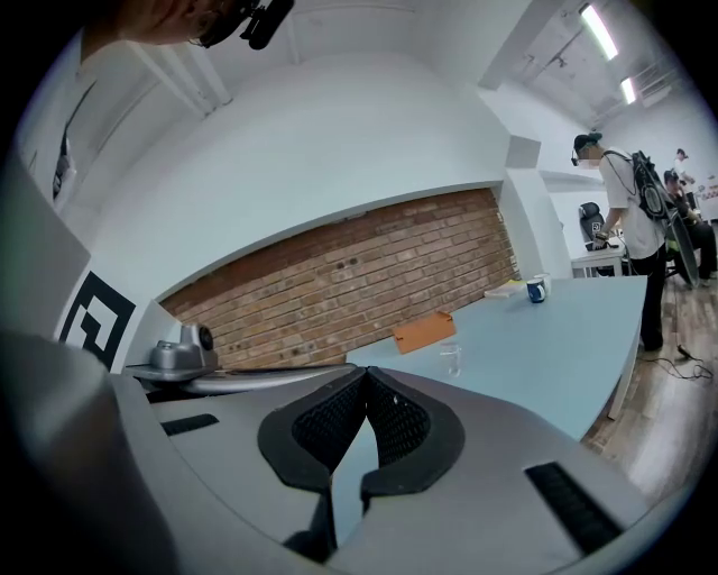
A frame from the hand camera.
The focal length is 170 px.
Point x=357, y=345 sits 86.6 cm from the camera.
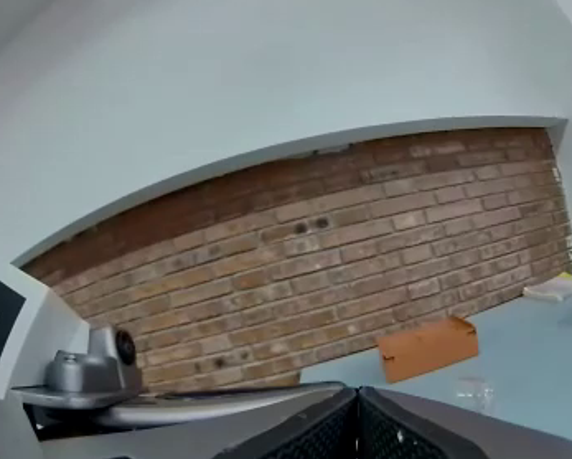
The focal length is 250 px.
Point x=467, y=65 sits 64.8 cm from the camera.
